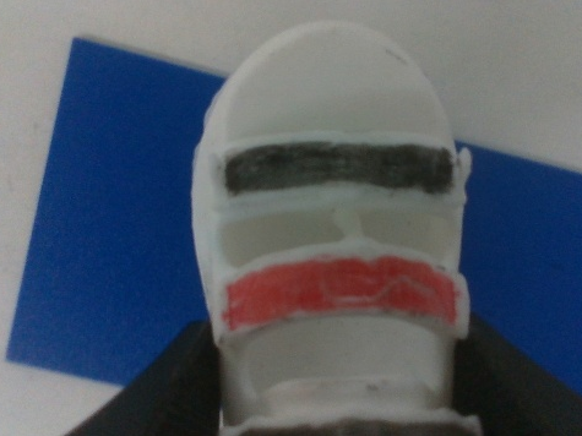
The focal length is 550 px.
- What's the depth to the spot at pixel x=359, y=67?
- 10.2 cm.
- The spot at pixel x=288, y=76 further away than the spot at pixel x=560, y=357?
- No.
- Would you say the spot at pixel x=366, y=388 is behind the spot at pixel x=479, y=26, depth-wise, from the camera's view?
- No.
